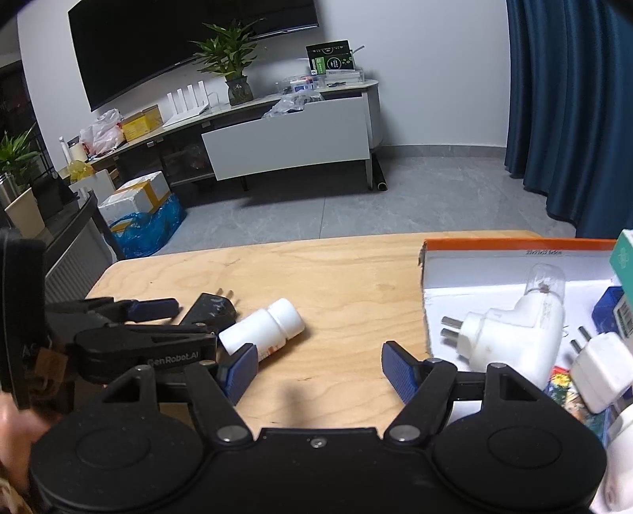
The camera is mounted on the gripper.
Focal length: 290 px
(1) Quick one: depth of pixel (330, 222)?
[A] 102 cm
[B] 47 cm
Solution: A
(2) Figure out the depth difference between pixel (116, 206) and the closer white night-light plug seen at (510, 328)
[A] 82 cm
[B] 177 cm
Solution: A
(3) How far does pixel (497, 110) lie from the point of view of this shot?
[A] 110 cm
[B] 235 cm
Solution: A
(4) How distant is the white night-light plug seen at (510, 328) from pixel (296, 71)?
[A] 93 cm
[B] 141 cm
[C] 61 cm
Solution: B
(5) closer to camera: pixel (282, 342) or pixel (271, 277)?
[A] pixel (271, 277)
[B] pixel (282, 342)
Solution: B
